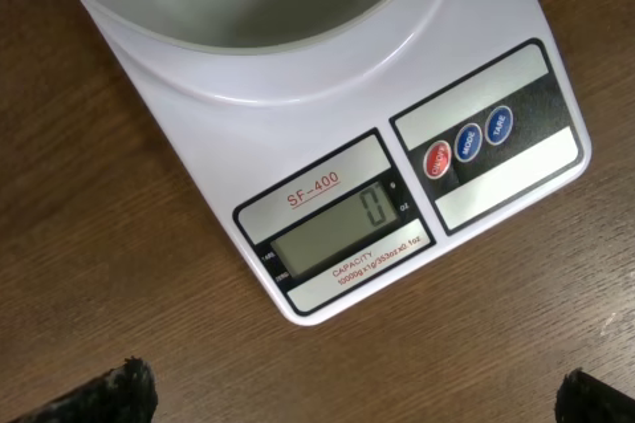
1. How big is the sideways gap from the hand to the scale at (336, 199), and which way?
1.1cm to the left
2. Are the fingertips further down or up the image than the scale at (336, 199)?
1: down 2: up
1
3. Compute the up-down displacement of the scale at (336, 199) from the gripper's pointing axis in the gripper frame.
0.9cm up
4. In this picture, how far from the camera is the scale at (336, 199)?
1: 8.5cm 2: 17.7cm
2
